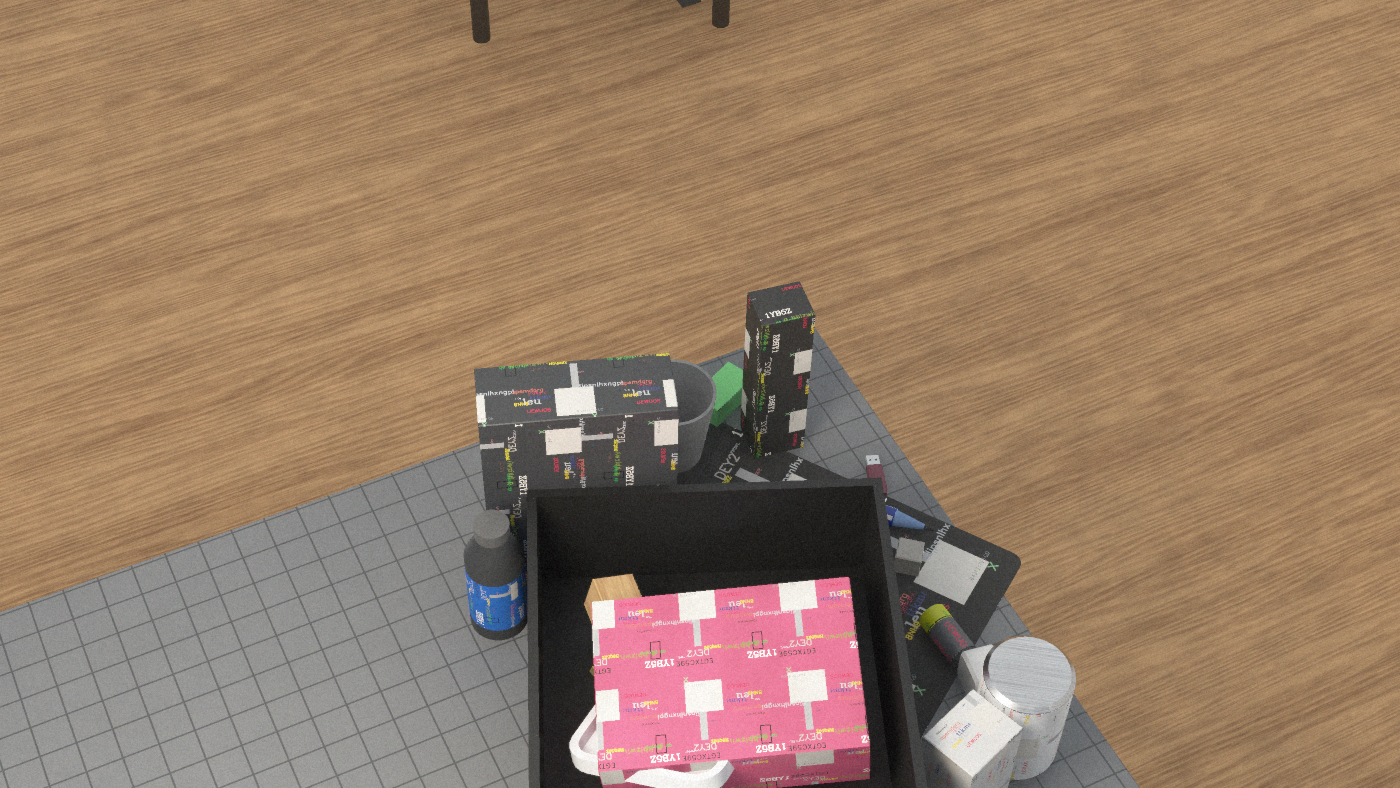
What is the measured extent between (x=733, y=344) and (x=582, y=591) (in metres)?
1.095

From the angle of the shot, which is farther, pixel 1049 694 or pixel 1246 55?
pixel 1246 55

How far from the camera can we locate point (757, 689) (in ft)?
5.371

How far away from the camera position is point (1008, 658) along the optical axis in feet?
5.481

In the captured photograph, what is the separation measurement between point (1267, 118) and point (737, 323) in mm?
931

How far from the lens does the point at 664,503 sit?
1770 millimetres

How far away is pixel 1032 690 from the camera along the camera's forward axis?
1651 mm

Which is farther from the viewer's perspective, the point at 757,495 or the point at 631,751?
the point at 757,495

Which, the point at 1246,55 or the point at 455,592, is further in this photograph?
the point at 1246,55

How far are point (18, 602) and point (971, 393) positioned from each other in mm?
1264

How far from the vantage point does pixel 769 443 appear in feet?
6.323

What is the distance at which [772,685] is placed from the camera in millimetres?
1638

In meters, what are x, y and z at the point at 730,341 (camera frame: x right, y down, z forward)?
(0.042, -0.073, 2.895)

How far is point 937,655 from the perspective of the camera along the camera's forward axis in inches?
70.91

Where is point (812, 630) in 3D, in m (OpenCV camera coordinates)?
(0.089, 0.188, 1.662)

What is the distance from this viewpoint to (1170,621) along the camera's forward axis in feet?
8.544

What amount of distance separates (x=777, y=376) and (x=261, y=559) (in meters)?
0.485
